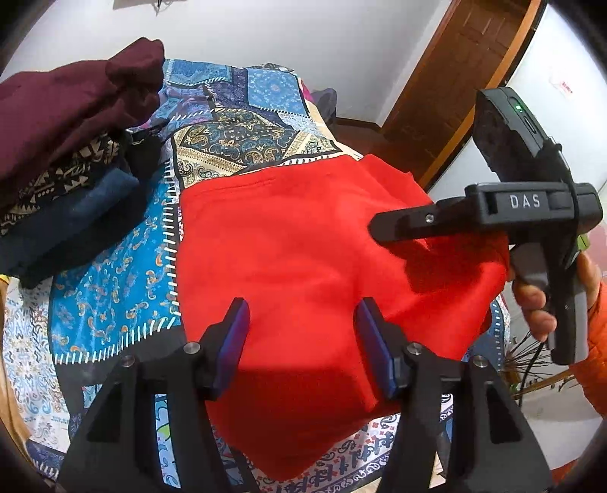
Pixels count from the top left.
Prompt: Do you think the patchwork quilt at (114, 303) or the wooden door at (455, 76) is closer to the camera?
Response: the patchwork quilt

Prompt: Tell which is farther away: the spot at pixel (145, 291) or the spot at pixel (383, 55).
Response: the spot at pixel (383, 55)

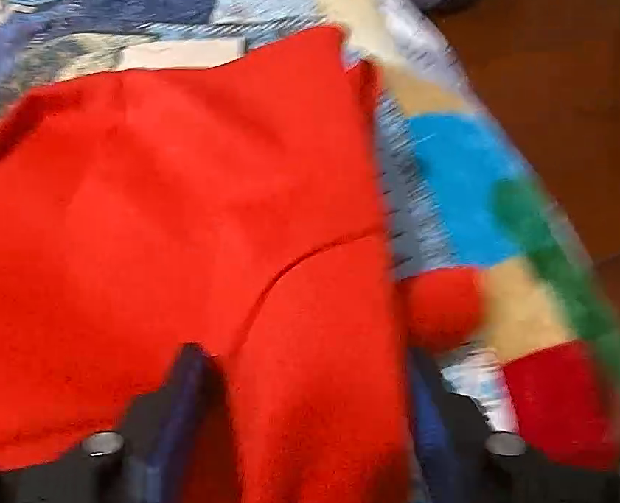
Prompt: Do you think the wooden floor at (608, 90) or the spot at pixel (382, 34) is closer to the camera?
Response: the spot at pixel (382, 34)

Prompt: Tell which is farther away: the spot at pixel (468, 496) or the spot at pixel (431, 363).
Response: the spot at pixel (431, 363)

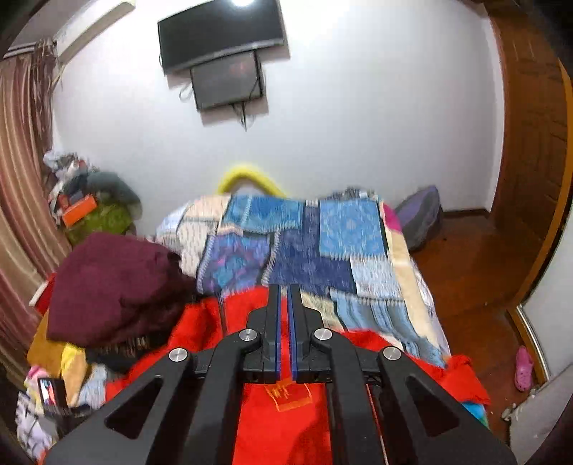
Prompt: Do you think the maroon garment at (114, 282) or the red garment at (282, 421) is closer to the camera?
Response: the red garment

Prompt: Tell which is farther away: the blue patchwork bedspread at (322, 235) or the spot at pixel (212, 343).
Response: the blue patchwork bedspread at (322, 235)

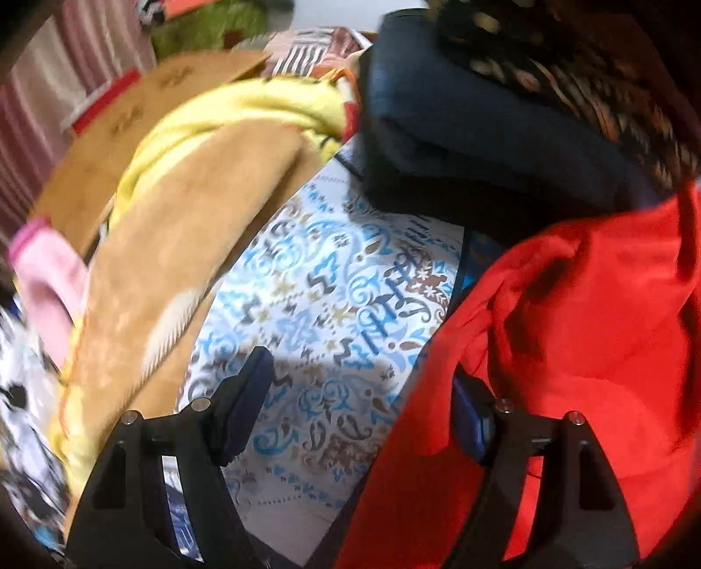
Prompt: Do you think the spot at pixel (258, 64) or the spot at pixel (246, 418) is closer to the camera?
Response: the spot at pixel (246, 418)

